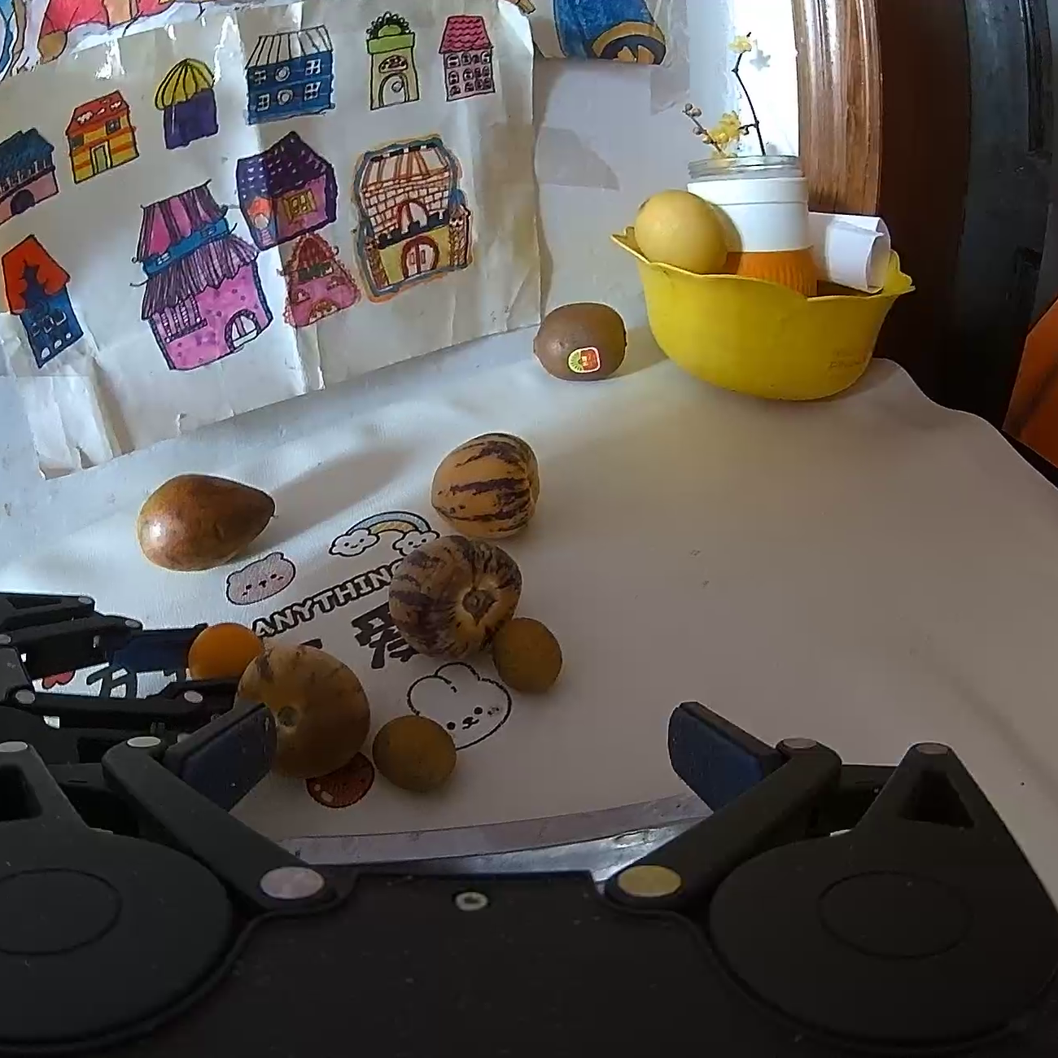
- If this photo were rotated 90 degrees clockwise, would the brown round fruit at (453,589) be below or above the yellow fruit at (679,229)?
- above
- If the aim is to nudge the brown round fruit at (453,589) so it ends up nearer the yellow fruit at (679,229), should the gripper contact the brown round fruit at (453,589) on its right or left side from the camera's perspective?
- left
